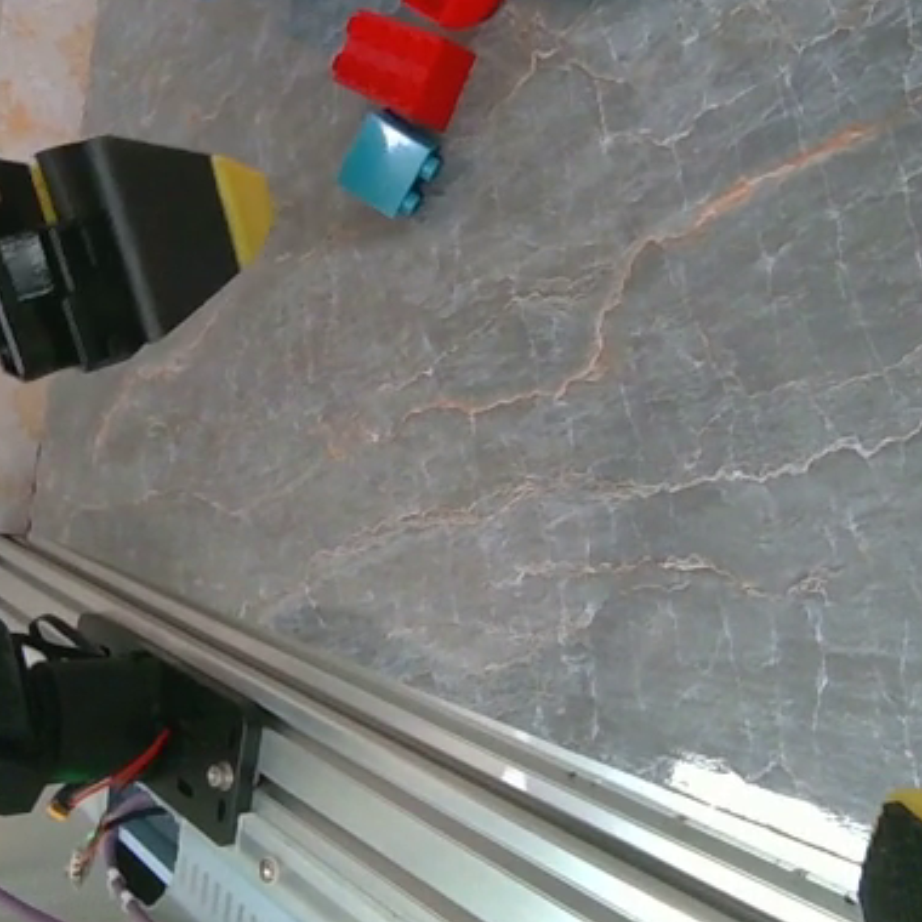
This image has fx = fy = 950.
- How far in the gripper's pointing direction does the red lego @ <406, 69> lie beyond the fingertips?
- 34.0 centimeters
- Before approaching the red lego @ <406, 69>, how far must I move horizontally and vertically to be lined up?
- 0.6 centimeters right, then 5.3 centimeters up
